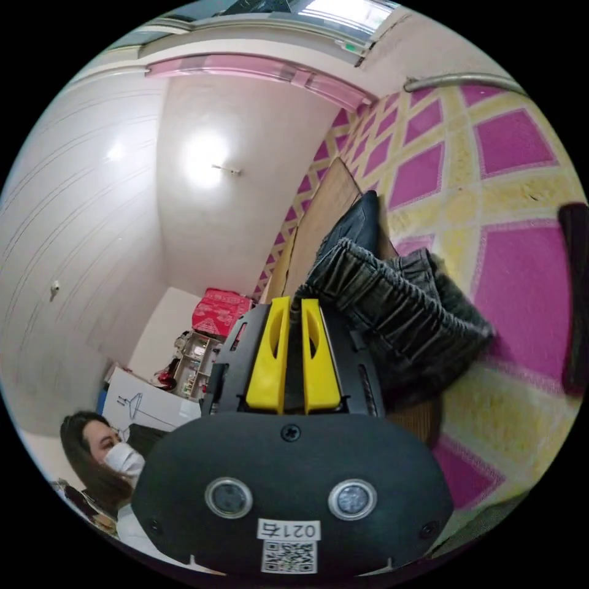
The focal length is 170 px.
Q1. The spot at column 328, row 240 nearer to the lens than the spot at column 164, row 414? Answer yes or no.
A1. yes

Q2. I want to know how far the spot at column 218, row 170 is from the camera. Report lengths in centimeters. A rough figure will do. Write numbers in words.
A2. one hundred sixty-nine centimetres

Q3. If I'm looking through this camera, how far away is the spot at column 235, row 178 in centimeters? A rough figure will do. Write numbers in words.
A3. one hundred seventy-eight centimetres

